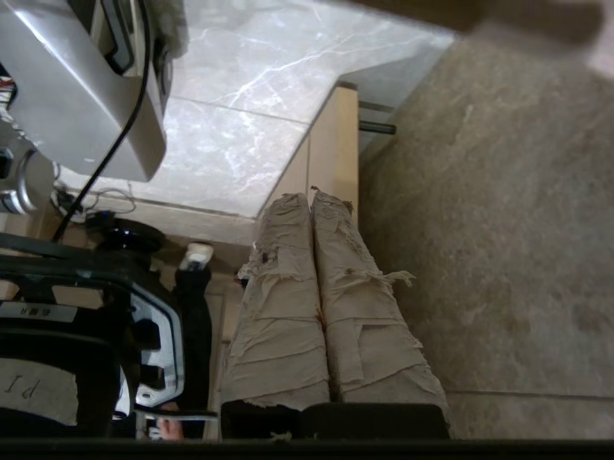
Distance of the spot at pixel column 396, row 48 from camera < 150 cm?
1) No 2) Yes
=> 2) Yes
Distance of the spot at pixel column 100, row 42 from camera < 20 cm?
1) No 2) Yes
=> 1) No
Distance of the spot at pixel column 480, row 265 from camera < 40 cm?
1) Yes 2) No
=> 2) No
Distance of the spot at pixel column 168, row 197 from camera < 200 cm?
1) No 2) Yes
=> 2) Yes
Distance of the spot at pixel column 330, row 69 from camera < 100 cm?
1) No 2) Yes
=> 2) Yes
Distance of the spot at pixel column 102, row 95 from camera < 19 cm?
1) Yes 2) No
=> 2) No
